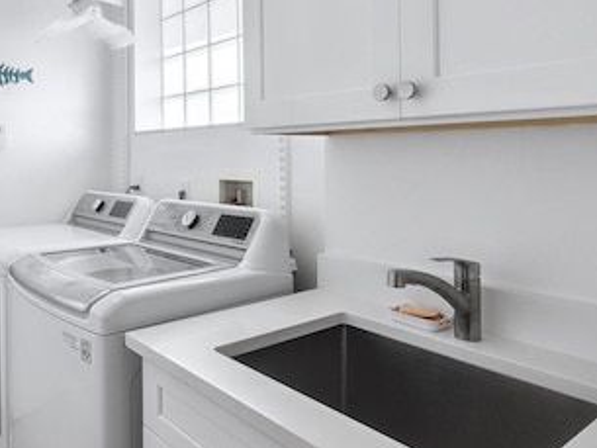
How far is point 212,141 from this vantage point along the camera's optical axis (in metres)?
2.08

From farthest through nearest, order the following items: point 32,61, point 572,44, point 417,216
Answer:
point 32,61 > point 417,216 > point 572,44

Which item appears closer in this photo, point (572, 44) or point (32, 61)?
point (572, 44)

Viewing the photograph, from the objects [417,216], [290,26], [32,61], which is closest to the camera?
[290,26]

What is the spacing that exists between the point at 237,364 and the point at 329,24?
0.73 meters

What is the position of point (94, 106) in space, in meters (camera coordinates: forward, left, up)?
(2.58, 1.08, 0.62)

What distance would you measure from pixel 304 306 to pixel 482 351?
1.42 feet

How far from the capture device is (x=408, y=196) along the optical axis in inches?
57.5

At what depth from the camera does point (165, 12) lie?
2.36 m

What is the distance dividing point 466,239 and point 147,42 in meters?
1.80

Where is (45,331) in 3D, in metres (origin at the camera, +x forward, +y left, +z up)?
(1.40, 0.70, -0.30)

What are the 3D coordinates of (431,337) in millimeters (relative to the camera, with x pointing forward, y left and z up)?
(1311, -277, -240)

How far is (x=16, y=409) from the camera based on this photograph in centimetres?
161

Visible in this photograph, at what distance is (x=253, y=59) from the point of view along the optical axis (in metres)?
1.29

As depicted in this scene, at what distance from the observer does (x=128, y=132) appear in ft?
8.44

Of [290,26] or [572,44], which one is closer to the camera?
[572,44]

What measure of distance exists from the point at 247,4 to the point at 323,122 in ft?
1.27

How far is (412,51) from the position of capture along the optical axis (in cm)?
101

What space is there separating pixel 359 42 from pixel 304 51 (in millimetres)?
142

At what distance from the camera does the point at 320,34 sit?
1148 millimetres

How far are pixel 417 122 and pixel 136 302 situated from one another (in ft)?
2.48

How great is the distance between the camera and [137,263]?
1699 mm

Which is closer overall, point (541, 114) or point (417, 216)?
point (541, 114)
